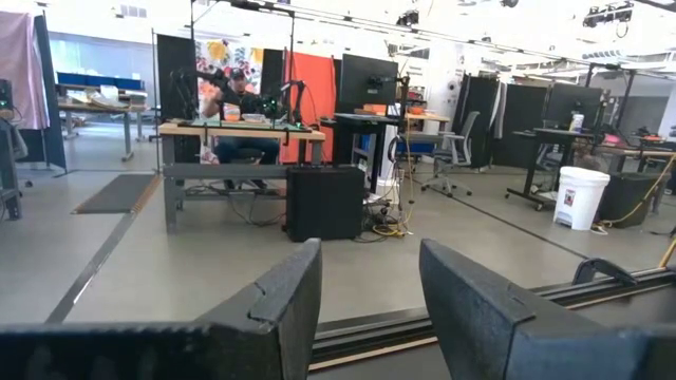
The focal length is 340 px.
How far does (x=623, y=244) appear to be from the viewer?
9.976 feet

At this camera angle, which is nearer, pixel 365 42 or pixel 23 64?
pixel 23 64

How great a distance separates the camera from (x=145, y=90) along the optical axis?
4.306 meters

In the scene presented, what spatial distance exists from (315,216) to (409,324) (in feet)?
7.952

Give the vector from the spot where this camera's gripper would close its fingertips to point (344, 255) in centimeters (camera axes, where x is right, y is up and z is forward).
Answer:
(2.0, -45.4, 248.6)

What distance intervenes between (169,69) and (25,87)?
1.935m

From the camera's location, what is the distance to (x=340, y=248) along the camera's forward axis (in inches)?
106.99

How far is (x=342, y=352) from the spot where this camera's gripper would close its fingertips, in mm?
308

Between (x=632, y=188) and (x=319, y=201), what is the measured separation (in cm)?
302.5

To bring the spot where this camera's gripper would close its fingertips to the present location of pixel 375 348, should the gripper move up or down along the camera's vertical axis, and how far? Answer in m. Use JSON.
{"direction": "down", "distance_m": 0.156}

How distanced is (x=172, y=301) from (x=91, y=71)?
3.706 metres

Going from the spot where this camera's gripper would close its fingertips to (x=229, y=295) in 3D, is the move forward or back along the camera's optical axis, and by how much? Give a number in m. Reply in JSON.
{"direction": "forward", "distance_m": 1.849}

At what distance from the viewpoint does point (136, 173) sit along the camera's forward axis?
4.248 m

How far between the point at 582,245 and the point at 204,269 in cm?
310.9

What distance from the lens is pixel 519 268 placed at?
8.482 feet

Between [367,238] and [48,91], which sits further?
[48,91]

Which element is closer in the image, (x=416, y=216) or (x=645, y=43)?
(x=416, y=216)

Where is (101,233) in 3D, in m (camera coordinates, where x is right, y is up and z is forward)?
(-1.840, -0.311, 2.610)

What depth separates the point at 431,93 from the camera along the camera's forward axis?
4.830m

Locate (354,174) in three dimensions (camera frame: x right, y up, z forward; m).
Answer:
(0.112, 0.156, 2.852)

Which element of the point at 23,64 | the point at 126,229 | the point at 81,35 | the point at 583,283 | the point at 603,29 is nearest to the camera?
the point at 583,283

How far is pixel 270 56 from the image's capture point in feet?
9.847

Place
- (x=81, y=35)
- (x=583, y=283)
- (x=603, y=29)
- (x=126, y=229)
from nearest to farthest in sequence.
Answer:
(x=583, y=283), (x=126, y=229), (x=81, y=35), (x=603, y=29)

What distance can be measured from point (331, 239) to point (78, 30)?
386.8 centimetres

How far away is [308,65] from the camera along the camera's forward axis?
11.990 feet

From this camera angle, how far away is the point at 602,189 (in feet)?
9.953

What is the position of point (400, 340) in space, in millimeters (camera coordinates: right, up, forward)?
(70, -171, 396)
